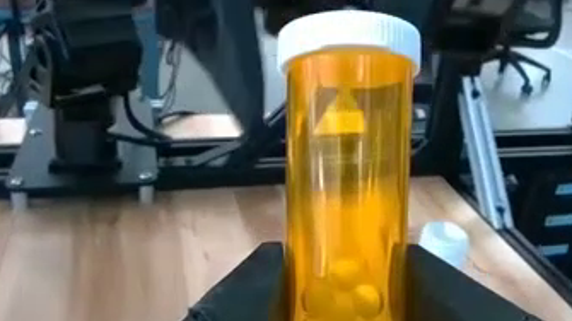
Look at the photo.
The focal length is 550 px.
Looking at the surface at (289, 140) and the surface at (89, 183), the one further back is the surface at (89, 183).
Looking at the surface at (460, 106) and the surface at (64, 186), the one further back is the surface at (460, 106).
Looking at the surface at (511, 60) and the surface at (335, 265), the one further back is the surface at (511, 60).
